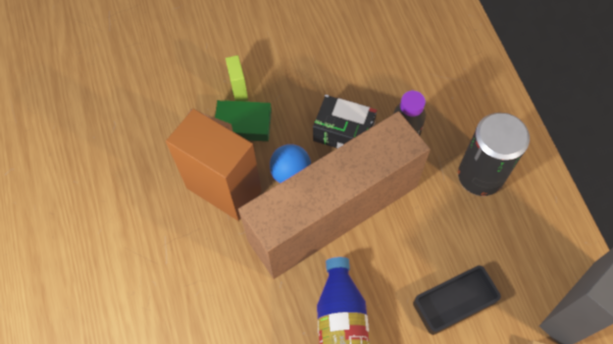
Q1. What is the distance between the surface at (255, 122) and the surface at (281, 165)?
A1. 9.7 cm

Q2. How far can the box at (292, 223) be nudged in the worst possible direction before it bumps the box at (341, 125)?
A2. 1.6 cm

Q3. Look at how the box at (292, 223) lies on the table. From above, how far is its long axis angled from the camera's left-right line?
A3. 34 deg

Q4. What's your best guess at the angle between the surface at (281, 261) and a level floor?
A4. 90 deg

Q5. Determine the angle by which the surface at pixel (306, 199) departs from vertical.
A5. 90 deg

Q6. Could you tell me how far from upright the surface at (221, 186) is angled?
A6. 0 deg

